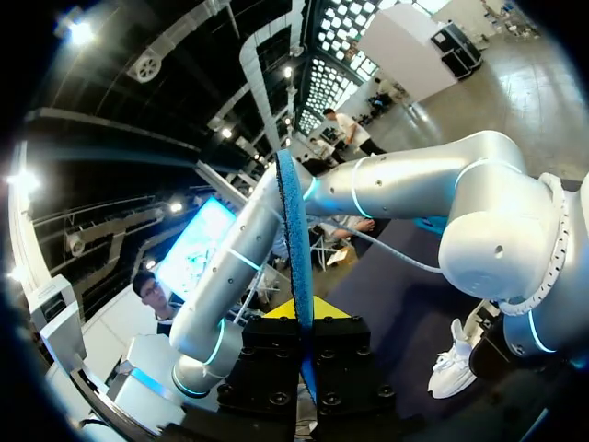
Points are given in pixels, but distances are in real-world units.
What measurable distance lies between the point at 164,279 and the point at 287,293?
263.6 cm

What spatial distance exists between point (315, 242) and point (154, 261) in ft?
21.207

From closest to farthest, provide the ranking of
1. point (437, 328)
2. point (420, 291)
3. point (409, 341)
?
point (437, 328) → point (409, 341) → point (420, 291)

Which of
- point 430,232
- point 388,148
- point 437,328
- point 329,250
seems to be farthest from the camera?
point 388,148

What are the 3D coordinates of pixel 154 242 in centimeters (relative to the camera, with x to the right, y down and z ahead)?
(-581.9, 61.5, 565.3)

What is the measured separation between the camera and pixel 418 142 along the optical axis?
9.955 feet

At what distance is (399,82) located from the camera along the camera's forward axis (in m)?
4.259

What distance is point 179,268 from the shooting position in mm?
1573

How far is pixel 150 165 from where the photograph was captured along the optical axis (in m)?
4.112

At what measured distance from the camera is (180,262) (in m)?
1.587

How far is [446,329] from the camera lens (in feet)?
1.200

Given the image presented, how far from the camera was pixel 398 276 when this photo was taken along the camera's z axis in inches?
26.49

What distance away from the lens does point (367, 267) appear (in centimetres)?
88.6

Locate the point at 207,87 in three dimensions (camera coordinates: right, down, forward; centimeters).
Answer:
(-284.5, -396.7, 390.4)

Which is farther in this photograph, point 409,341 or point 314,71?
point 314,71

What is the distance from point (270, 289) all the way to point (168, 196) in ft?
17.268

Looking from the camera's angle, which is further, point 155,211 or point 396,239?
point 155,211

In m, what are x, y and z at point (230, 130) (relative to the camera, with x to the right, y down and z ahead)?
(-2.933, -3.664, 6.330)

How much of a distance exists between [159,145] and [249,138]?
404.6cm

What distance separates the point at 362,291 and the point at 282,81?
310.87 inches

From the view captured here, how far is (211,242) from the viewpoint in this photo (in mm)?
1730

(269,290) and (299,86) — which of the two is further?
(299,86)

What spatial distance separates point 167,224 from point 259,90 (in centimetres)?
591.0
